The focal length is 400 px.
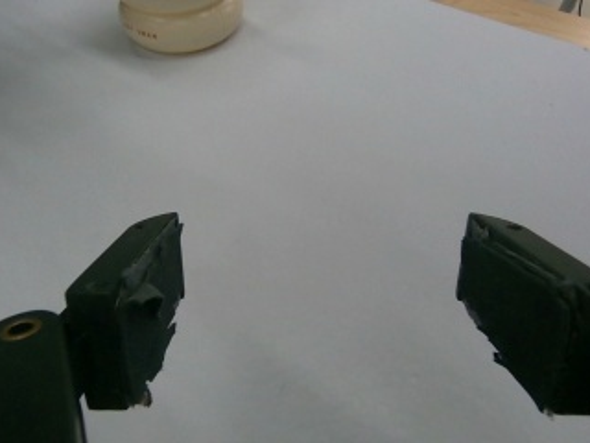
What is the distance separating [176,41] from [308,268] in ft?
0.705

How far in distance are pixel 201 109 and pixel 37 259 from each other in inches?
5.60

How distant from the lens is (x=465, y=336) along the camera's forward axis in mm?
185

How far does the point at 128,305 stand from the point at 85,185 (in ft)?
0.659

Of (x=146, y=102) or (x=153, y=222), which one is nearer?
(x=153, y=222)

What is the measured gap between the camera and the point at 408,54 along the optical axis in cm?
32.0

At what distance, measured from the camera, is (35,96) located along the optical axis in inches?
11.54

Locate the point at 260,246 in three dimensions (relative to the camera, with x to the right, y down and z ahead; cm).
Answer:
(-1.8, 1.3, 21.5)

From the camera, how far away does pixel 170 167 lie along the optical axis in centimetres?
25.0

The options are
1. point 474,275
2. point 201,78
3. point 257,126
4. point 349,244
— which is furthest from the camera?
point 201,78

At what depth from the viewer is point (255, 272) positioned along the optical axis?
206 mm

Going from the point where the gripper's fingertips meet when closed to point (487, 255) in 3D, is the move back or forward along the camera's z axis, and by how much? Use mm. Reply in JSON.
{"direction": "back", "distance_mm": 28}

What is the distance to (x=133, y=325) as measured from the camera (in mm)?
72

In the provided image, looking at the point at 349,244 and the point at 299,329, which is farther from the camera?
the point at 349,244

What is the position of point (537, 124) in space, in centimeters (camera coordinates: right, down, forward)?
(16.1, -6.5, 27.0)

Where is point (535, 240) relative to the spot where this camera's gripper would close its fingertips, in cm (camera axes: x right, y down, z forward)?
(4.3, -0.3, -3.1)

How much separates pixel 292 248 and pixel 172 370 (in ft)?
0.273

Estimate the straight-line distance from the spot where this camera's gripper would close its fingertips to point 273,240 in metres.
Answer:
0.106

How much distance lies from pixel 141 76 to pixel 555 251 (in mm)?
308

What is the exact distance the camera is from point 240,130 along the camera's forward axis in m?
0.269

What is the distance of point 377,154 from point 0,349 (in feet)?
0.741

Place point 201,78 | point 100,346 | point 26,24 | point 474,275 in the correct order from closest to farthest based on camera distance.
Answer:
1. point 100,346
2. point 474,275
3. point 201,78
4. point 26,24

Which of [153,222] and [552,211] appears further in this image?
[552,211]

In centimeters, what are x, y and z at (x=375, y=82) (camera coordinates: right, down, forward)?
(5.9, -10.3, 29.9)

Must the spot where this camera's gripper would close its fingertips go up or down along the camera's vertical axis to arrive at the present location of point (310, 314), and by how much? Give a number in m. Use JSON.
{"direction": "down", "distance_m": 0.038}

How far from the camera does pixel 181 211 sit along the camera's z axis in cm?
22.9

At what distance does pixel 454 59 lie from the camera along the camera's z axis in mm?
315
